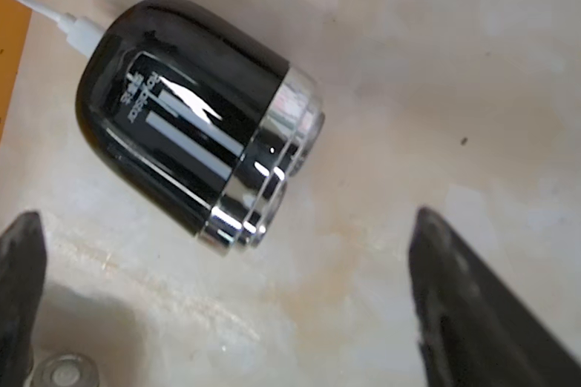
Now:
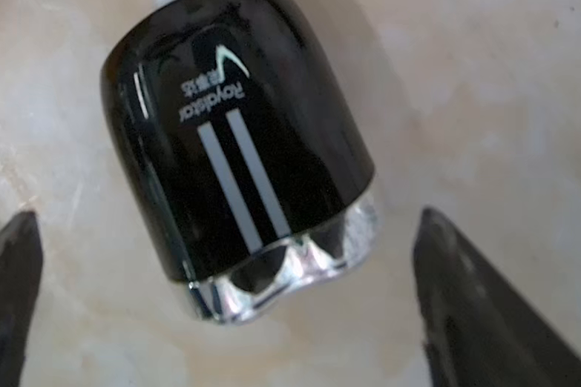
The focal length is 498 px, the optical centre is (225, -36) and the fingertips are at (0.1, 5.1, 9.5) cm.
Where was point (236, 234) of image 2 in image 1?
[210, 173]
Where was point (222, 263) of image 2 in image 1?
[212, 199]
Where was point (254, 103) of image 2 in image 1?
[168, 77]
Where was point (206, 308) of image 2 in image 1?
[228, 241]
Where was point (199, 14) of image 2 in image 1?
[124, 48]
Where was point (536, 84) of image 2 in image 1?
out of view
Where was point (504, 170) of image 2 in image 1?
[418, 5]
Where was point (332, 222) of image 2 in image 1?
[264, 120]
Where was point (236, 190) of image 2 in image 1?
[193, 143]
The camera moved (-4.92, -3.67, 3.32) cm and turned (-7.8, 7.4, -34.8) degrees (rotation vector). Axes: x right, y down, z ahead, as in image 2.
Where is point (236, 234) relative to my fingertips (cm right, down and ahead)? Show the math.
Same point in image 1: (210, 173)
Lens distortion: small
With the camera's turn undone = (210, 173) rotated by (7.8, -7.4, 34.8) degrees = (55, 42)
Parallax in y = 42 - 234 = -192 px
Pixels from centre = 42 - (-36) = 78 px
Depth = (focal length * move down - pixels from centre * move ahead) / parallax = (498 * (-3.67) - 78 * 3.32) / (-192) = (-1827.66 - 258.96) / (-192) = -2086.62 / (-192) = 10.9 cm
Right of the camera ≈ 0.2 cm
Down from the camera ≈ 5.5 cm
Offset = (right, down, depth) - fingertips = (0.2, 5.5, 10.9) - (0.1, 5.1, 9.5) = (0.1, 0.4, 1.4) cm
Between the fingers? maybe
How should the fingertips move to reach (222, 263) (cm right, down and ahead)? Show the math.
Same point in image 1: (212, 199)
Lens distortion: small
With the camera's turn undone = (212, 199) rotated by (7.8, -7.4, 34.8) degrees = (43, 63)
Parallax in y = 63 - 263 = -200 px
Pixels from centre = 63 - (-36) = 99 px
Depth = (focal length * move down - pixels from centre * move ahead) / parallax = (498 * (-3.67) - 99 * 3.32) / (-200) = (-1827.66 - 328.68) / (-200) = -2156.34 / (-200) = 10.8 cm
Right of the camera ≈ -0.1 cm
Down from the camera ≈ 6.1 cm
Offset = (right, down, depth) - fingertips = (-0.1, 6.1, 10.8) - (0.1, 5.1, 9.5) = (-0.2, 1.0, 1.3) cm
Between the fingers? maybe
